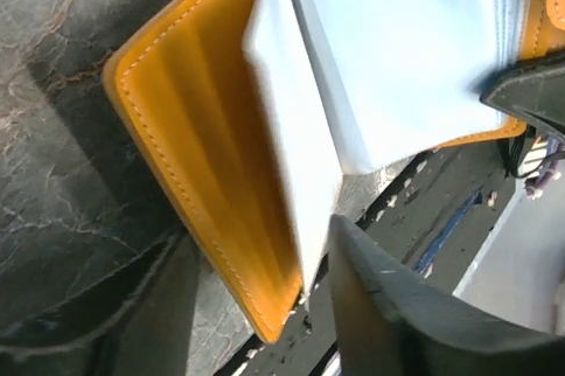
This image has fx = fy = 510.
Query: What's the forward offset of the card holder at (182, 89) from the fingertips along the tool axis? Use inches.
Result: approx. 0.3 in
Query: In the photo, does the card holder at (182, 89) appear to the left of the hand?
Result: yep
